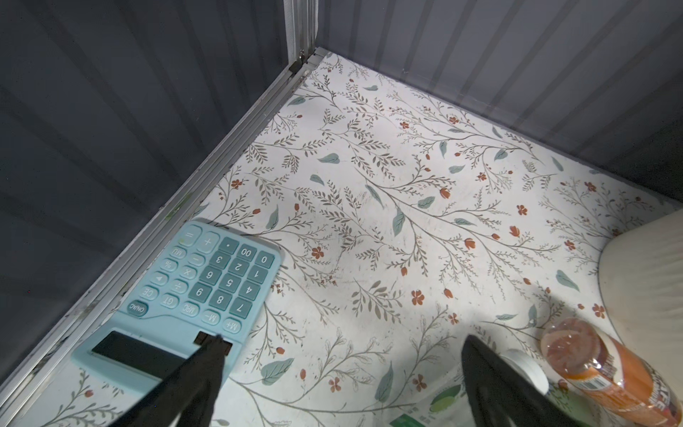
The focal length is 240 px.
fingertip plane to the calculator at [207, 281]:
12.7 cm.
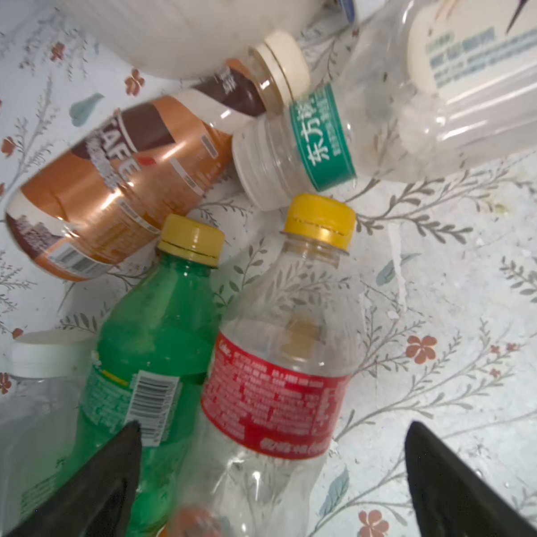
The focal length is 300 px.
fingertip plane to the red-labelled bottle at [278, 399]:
1.5 cm.
